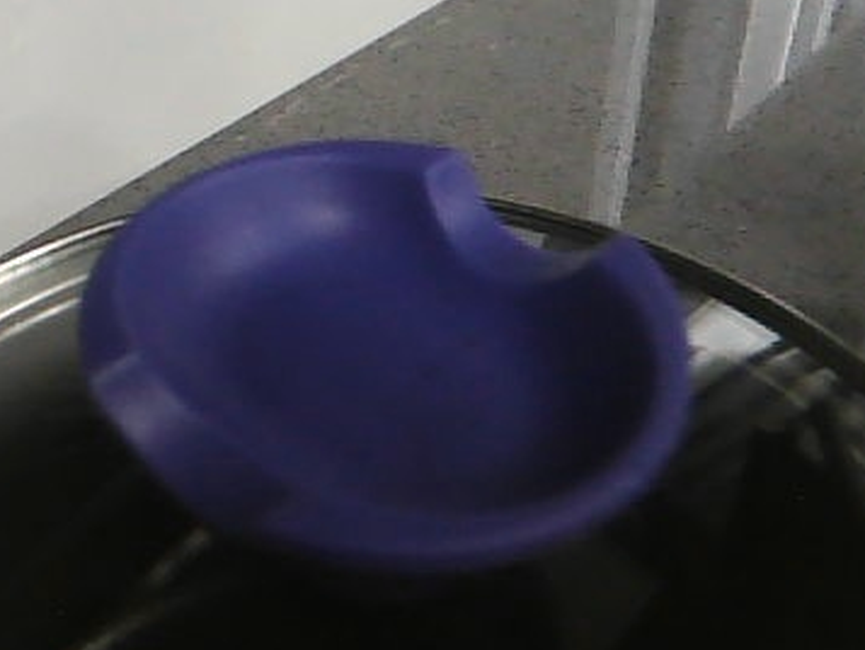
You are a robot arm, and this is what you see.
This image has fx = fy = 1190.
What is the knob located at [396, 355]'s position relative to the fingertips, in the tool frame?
Right: 0.009 m, up: 0.006 m, forward: 0.018 m
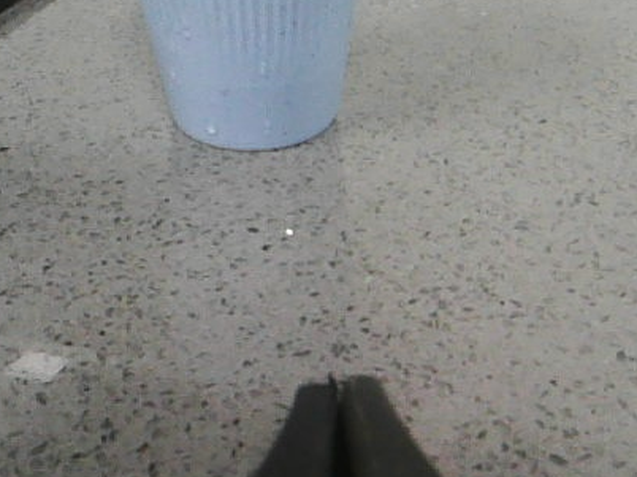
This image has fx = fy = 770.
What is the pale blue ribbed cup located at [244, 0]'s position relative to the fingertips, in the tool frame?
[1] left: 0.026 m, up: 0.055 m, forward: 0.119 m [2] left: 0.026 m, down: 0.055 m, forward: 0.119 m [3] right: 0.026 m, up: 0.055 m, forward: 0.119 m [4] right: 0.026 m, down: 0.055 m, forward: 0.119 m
[1] left: 0.026 m, up: 0.055 m, forward: 0.119 m
